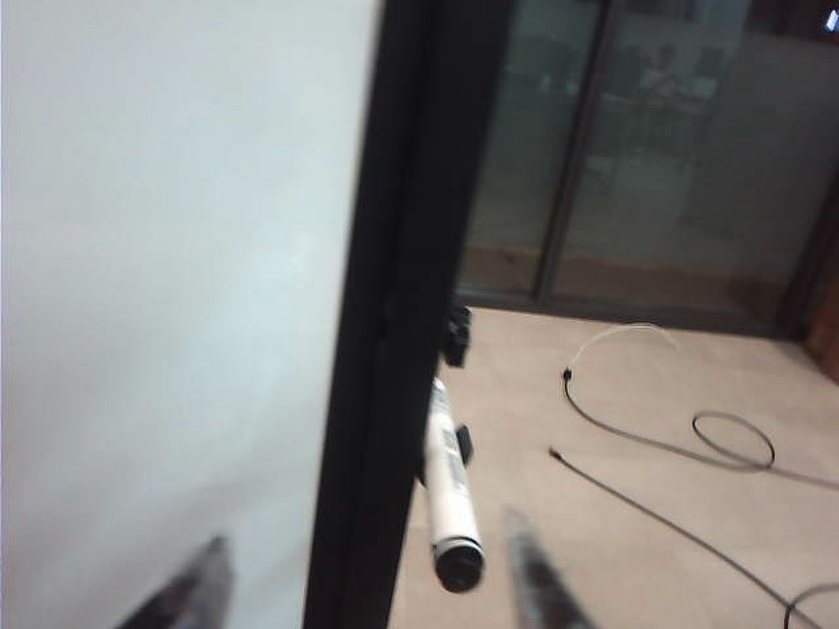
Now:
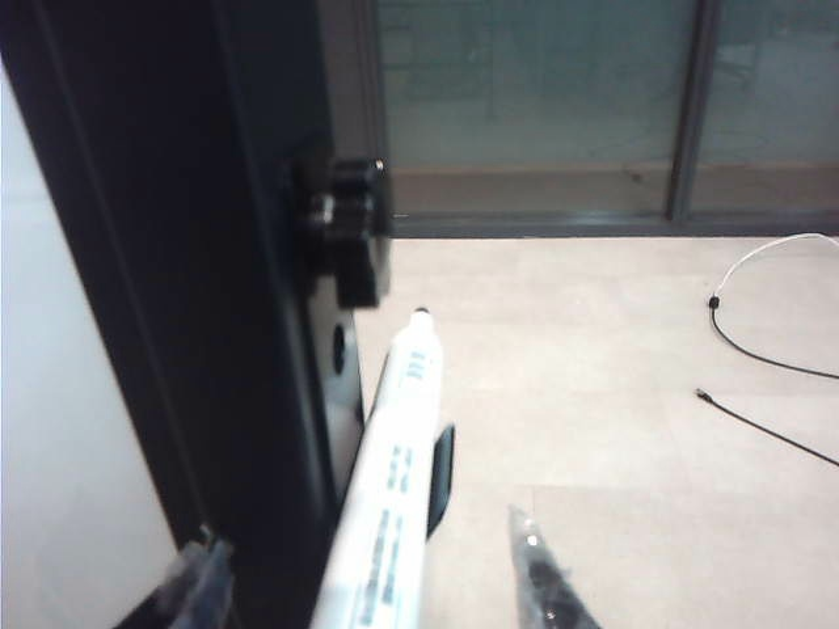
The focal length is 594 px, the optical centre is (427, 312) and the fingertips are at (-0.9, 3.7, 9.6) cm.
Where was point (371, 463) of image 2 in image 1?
[437, 435]
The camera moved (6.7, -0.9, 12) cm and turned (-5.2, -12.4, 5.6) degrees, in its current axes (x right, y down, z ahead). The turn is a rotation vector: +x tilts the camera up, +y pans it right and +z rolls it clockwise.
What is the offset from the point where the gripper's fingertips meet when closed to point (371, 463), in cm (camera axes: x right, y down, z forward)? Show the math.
Same point in image 1: (437, 435)
Lens distortion: small
With the camera's turn undone = (437, 435) rotated by (5.2, 12.4, -5.6) degrees = (577, 374)
Parallax in x = 577 - 371 = 206 px
Pixels from centre = 577 - 427 = 150 px
Depth = (focal length × move right - pixels from centre × move ahead) / parallax = (594 × 6.7 - 150 × 12) / 206 = (3979.8 - 1800) / 206 = 2179.8 / 206 = 10.6 cm
Right of the camera = (x - centre x) × depth / focal length = (371 - 427) × 10.6 / 594 = -1.0 cm
Down from the camera = (y - centre y) × depth / focal length = (463 - 312) × 10.6 / 594 = 2.7 cm
Offset = (right, down, depth) - fingertips = (-1.0, 2.7, 10.6) - (-0.9, 3.7, 9.6) = (-0.1, -1.0, 1.0) cm
Between the fingers? maybe
